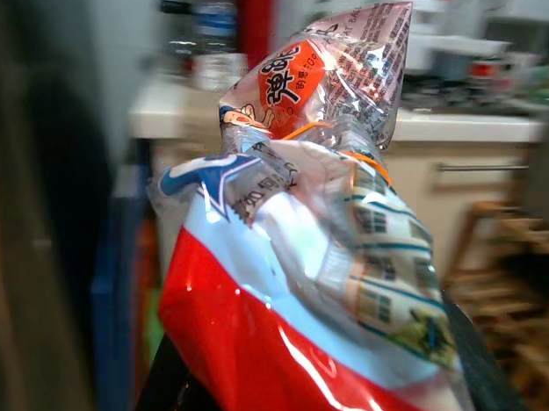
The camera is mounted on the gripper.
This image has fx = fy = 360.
Input: Checking: how far is point column 298, row 193 from my camera right now (millimeters)? Answer in a sentence.
Output: Point column 298, row 193 is at a depth of 66 mm.
Input: Checking: how far is point column 146, row 349 from my camera right now (millimeters)? Answer in a sentence.
Output: Point column 146, row 349 is at a depth of 529 mm.
Input: Checking: how far is point column 353, row 54 from my camera right now (millimeters)? Answer in a sentence.
Output: Point column 353, row 54 is at a depth of 106 mm.
Input: Checking: how far is point column 203, row 32 from my camera right now (millimeters)? Answer in a sentence.
Output: Point column 203, row 32 is at a depth of 584 mm.
